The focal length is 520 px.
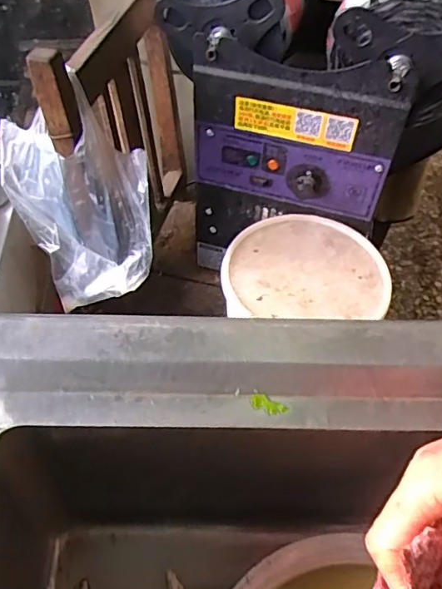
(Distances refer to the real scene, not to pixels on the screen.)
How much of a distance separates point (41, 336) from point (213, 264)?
525 millimetres

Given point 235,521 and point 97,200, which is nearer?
point 235,521

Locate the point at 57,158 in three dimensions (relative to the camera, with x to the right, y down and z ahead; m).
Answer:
(-0.195, -0.162, 0.597)

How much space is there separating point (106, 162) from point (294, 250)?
277 millimetres

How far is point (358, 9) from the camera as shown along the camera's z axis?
558 millimetres

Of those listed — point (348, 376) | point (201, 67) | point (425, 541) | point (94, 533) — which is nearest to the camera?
point (425, 541)

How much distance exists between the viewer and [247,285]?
0.665 metres

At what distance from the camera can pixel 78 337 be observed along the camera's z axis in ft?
1.289

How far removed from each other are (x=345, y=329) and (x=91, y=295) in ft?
1.338

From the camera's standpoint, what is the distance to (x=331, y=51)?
1.974ft

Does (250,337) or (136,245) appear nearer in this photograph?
(250,337)

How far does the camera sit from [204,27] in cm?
61.4

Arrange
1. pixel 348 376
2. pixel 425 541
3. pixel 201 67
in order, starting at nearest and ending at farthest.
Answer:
pixel 425 541, pixel 348 376, pixel 201 67

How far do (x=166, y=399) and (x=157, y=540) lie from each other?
9.53 inches

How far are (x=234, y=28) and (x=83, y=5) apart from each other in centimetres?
32.3

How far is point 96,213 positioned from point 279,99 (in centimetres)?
26.6

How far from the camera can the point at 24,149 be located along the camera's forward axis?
632mm

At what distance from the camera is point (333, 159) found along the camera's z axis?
2.177ft

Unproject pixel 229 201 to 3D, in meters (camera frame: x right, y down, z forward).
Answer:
(0.012, -0.140, 0.773)

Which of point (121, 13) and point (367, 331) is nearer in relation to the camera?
point (367, 331)

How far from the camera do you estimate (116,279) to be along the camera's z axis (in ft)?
2.315

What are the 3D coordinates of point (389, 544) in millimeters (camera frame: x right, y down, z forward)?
(95, 141, 305)

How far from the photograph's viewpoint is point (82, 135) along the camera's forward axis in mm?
571
